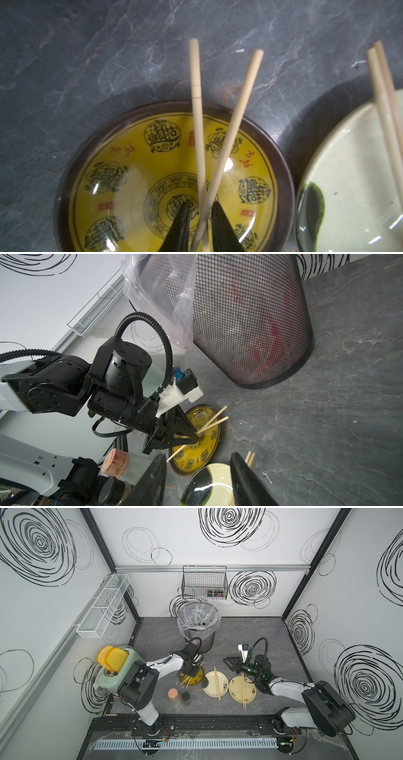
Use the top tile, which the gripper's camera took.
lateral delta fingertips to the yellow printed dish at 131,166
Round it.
Left: 4 cm

